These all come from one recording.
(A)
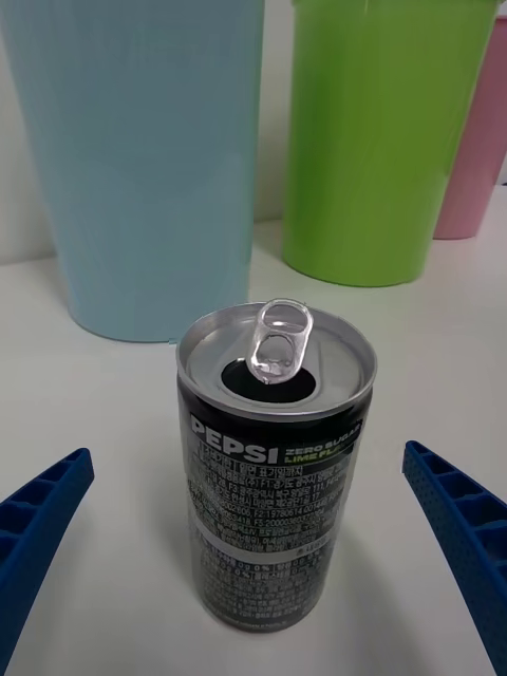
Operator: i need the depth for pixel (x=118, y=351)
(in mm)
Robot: The camera is 287 millimetres from pixel (x=118, y=351).
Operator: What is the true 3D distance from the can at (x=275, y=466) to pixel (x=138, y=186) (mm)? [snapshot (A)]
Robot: About 194 millimetres apart.
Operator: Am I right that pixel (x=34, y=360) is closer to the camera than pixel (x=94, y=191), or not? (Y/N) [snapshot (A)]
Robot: N
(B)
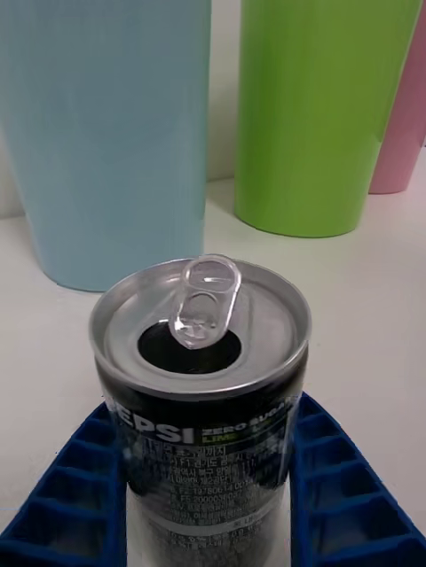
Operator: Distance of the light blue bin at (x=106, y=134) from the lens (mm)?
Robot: Estimated at 206 millimetres.
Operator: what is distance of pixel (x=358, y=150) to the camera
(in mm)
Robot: It's roughly 317 millimetres from the lens.
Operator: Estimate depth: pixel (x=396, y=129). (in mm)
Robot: 431 millimetres from the camera.
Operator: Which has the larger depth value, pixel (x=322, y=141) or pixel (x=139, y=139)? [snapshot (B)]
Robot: Pixel (x=322, y=141) lies farther out.
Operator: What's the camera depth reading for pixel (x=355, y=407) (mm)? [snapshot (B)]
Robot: Its depth is about 181 millimetres.
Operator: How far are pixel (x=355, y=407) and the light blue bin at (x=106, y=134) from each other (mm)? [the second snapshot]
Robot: Approximately 207 millimetres.
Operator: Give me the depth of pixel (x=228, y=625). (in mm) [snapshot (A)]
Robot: 142 millimetres from the camera.
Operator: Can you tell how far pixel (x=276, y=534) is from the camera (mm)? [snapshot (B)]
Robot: Approximately 130 millimetres.
